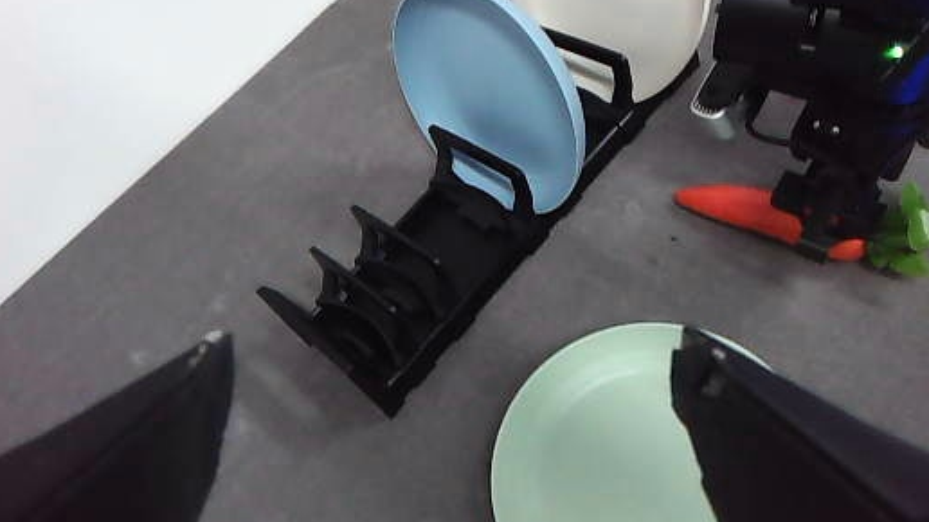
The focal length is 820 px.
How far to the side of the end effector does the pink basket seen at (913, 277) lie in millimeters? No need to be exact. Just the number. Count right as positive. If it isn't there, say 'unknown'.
unknown
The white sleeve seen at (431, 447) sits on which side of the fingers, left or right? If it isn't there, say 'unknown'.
unknown
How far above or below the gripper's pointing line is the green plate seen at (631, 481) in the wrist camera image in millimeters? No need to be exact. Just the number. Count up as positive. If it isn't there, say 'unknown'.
-289
